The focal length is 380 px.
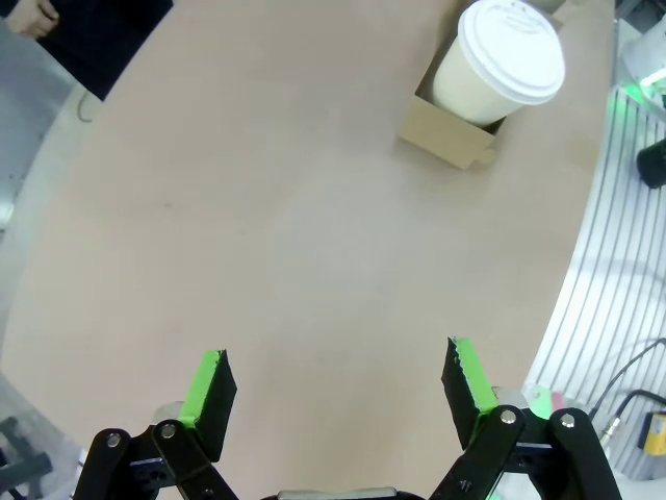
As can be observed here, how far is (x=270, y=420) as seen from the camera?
14.34 inches

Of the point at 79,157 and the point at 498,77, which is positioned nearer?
the point at 498,77

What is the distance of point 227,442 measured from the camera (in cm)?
36.2

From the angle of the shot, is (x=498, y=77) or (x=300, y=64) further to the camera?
(x=300, y=64)

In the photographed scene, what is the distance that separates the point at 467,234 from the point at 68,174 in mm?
494

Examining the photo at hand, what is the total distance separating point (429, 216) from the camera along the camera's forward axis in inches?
15.25

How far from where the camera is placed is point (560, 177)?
39.1 centimetres

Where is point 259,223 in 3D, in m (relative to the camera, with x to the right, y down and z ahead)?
(-0.076, -0.033, 0.388)

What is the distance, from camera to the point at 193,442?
3.59 inches

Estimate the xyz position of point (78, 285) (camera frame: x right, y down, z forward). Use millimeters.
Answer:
(-305, 36, 381)

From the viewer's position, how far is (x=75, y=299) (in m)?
0.38

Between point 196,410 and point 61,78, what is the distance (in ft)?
7.00

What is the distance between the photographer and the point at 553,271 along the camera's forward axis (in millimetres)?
379

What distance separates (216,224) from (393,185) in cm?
19.2

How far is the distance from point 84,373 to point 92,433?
0.08 metres

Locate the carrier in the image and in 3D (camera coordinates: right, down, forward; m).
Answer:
[446,139], at (0.112, -0.114, 0.346)

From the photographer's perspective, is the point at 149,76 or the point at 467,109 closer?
the point at 467,109

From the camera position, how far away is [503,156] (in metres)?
0.39
